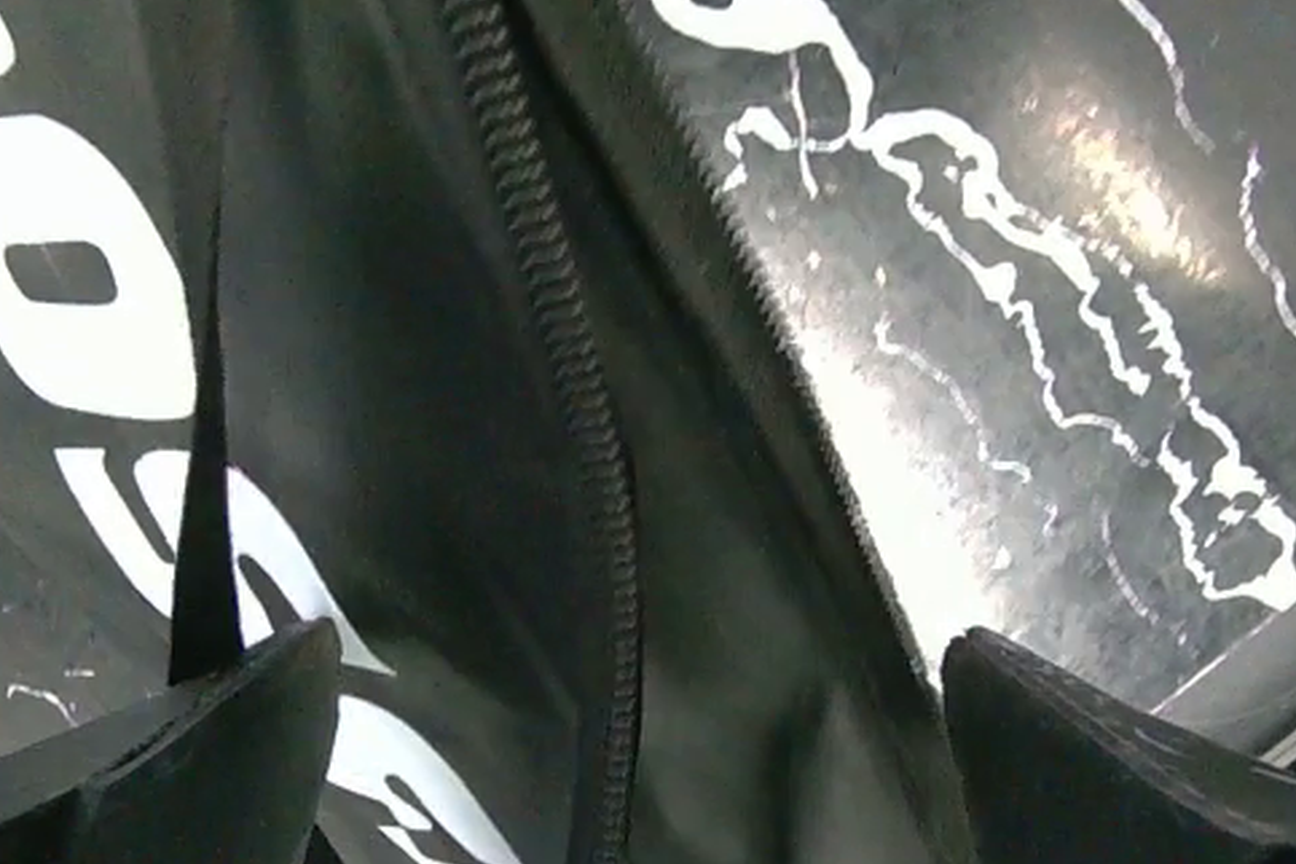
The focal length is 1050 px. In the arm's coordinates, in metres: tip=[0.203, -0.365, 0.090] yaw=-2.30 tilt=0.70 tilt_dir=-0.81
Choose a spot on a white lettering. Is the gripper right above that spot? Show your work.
White lettering: at (17, 181)
Where the gripper would land: (615, 546)
Offset right in the image ≈ -0.112 m
Offset up in the image ≈ 0.071 m
Image right, in the arm's axes = (cos(yaw), sin(yaw)) = (cos(-2.30), sin(-2.30)) = (-0.666, -0.746)
Image up, in the arm's axes = (-sin(yaw), cos(yaw)) = (0.746, -0.666)
Move = offset right × image right + offset up × image up = -0.112 × (-0.666, -0.746) + 0.071 × (0.746, -0.666) = (0.128, 0.036) m
Goal = tip + move = (0.203, -0.365) + (0.128, 0.036) = (0.331, -0.329) m
Length of the move = √(0.128² + 0.036²) = 0.133 m
Lined up (within 0.02 m)? 0.133 ≥ 0.02, so no
